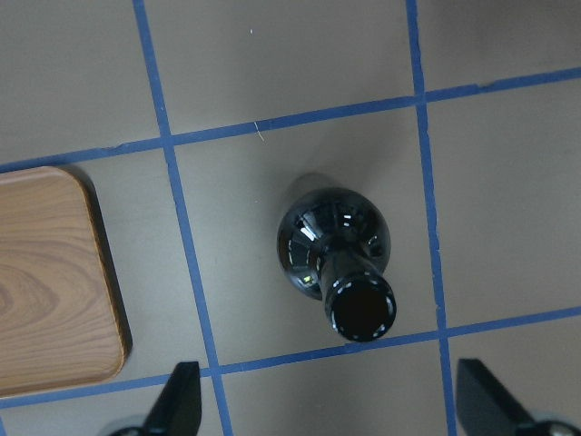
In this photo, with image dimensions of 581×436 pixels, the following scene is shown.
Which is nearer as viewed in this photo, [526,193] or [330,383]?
[526,193]

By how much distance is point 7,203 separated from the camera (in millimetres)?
403

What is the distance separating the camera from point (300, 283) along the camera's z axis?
0.256m

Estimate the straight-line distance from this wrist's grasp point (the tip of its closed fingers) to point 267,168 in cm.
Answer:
26.8

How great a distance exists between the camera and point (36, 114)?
0.390 metres

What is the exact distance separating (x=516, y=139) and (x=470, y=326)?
19.4 centimetres

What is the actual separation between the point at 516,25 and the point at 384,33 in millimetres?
122

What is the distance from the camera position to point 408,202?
413 mm

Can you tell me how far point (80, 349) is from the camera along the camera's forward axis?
1.417 ft

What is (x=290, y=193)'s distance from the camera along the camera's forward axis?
1.340 feet

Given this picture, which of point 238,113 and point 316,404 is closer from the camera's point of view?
point 238,113

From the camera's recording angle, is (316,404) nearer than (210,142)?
No

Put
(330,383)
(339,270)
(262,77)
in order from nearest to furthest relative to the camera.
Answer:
(339,270), (262,77), (330,383)

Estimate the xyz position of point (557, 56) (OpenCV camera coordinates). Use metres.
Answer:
(0.246, -0.150, 0.390)

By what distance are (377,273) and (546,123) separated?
1.080 ft

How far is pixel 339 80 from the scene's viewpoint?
1.280 feet

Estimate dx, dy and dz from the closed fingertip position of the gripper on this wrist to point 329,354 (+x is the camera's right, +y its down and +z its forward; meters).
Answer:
(0.024, 0.086, 0.281)

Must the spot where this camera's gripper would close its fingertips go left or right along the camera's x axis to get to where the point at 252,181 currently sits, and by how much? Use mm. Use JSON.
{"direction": "left", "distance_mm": 52}

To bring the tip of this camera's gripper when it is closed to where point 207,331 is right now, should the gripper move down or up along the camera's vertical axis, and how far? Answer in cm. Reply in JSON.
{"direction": "down", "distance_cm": 6.0}

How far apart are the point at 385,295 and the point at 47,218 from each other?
0.367 metres

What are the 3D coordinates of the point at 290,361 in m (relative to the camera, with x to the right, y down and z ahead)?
(-0.005, 0.152, 0.442)

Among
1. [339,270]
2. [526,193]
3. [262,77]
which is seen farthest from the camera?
[526,193]

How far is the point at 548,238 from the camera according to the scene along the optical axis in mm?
423

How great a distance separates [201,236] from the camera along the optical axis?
415 millimetres

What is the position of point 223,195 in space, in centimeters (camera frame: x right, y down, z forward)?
(-6.9, -2.1, 40.8)

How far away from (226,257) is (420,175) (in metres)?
0.207

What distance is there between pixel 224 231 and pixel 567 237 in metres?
0.345
